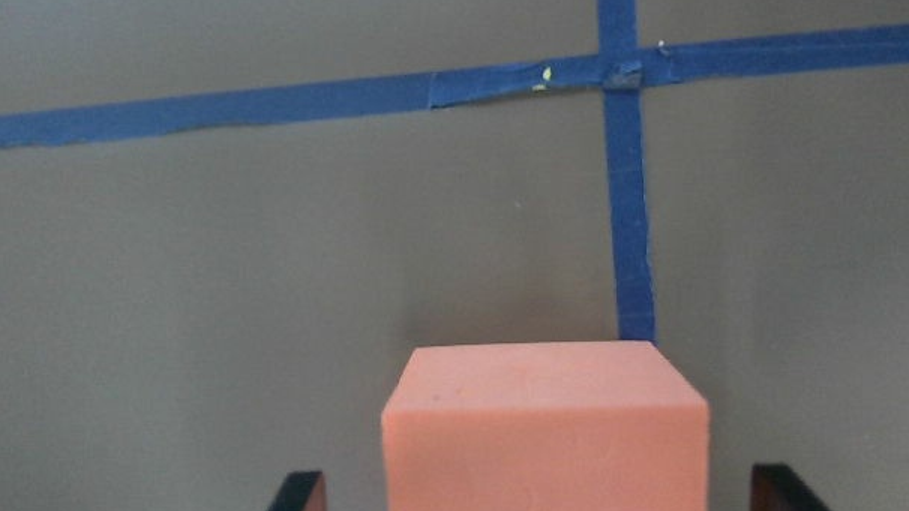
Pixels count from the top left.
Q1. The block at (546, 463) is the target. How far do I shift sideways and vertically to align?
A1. 0.0in to the right / 0.7in up

